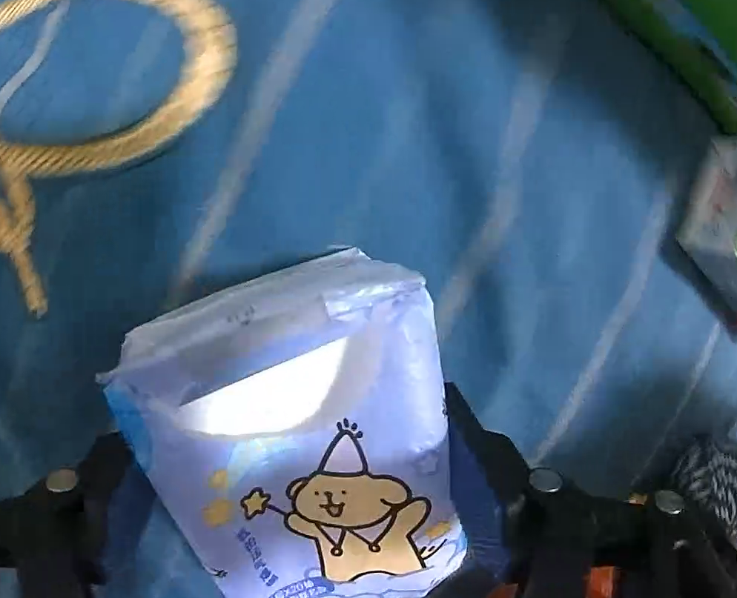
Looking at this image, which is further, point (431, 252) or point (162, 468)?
point (431, 252)

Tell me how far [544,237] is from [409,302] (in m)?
0.070

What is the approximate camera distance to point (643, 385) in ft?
0.536

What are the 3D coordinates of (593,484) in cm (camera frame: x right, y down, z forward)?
(10.2, 8.1, 17.0)

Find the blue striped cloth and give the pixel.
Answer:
(371, 121)

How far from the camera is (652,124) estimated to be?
14.0 cm

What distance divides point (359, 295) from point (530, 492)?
52 millimetres

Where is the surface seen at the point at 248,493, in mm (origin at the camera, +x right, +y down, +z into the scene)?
(-25, 43, 91)

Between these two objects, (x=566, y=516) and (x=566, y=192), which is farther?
(x=566, y=192)

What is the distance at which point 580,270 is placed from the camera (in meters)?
0.142

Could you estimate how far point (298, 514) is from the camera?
0.095m

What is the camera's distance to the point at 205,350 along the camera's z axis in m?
0.083

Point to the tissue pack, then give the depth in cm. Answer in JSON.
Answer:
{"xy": [289, 454], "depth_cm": 9.2}

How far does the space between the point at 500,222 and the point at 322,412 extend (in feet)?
0.263

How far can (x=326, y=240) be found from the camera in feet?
0.414

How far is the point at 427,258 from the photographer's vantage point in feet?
0.436

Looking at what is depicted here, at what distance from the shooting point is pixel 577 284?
143mm

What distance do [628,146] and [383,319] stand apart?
0.121 meters

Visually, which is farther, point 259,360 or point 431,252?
point 431,252
